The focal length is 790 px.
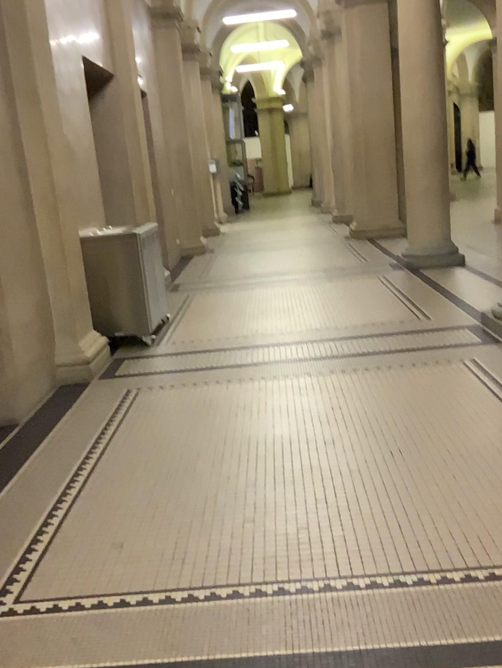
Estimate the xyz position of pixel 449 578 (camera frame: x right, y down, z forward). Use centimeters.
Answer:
(66, 81, 260)

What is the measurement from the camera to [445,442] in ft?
12.4

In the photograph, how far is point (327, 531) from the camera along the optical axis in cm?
301

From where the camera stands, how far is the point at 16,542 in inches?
125

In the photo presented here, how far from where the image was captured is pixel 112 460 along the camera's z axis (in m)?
3.98

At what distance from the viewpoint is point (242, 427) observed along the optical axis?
168 inches

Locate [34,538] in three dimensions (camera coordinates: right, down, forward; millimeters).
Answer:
(-887, 839, 3202)

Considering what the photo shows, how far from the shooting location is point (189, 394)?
4.95 meters

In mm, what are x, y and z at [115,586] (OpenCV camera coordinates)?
(-477, 894, 2767)

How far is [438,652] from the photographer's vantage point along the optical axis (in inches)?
88.4

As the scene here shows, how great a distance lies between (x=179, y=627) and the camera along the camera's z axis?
2.49m

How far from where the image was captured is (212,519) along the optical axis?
3201 mm
